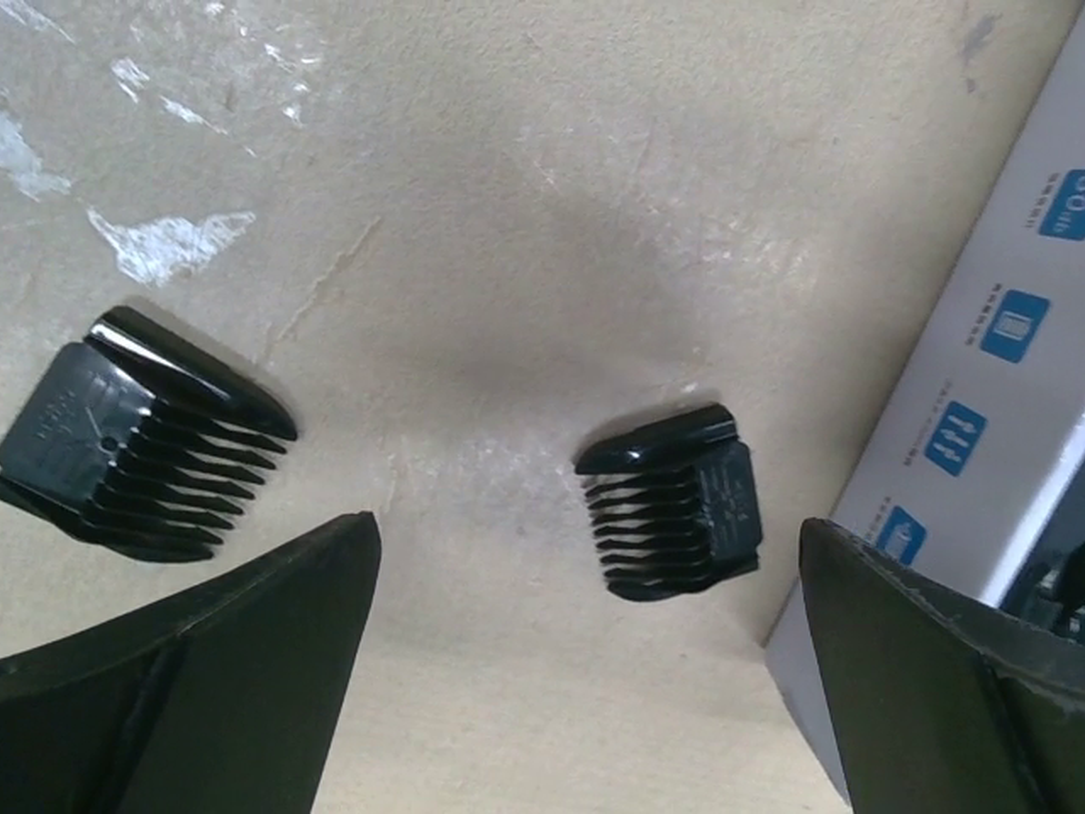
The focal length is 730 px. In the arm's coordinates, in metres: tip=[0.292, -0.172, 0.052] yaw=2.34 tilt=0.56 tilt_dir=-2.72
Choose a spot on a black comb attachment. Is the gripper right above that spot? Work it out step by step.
Black comb attachment: at (665, 473)
Spot straight below the gripper: (558, 455)
Offset right in the picture ~ 0.027 m
Offset up in the picture ~ -0.004 m
Picture right, in the arm's axes = (cos(yaw), sin(yaw)) = (cos(2.34), sin(2.34)) = (-0.696, 0.718)
Picture up, in the arm's axes = (-sin(yaw), cos(yaw)) = (-0.718, -0.696)
Move = offset right * picture right + offset up * picture up = 0.027 * (-0.696, 0.718) + (-0.004) * (-0.718, -0.696) = (-0.016, 0.022) m
Goal = tip + move = (0.292, -0.172) + (-0.016, 0.022) = (0.276, -0.150) m
Distance to move = sqrt((-0.016)**2 + 0.022**2) = 0.027 m
Lined up (within 0.02 m)? 0.027 >= 0.02, so no
